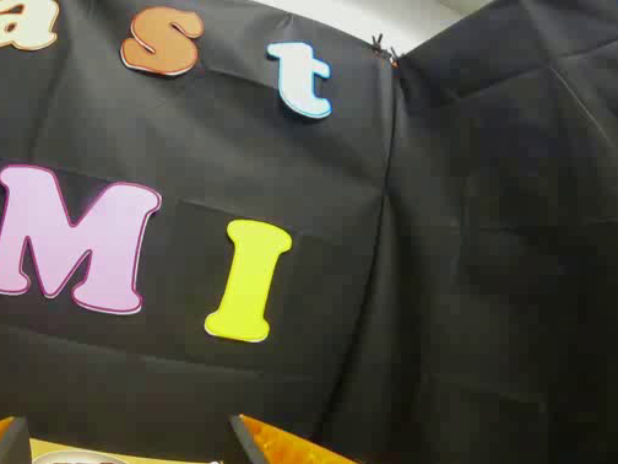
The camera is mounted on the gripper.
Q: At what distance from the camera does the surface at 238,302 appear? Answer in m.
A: Approximately 0.852 m.
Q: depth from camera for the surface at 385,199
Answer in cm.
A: Approximately 110.0 cm.
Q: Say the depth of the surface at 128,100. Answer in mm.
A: Approximately 809 mm.
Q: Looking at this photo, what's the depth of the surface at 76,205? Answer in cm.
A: Approximately 71.5 cm.
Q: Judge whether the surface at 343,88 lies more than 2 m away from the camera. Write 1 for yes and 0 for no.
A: 0
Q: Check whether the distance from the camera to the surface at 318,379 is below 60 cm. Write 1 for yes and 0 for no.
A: 0
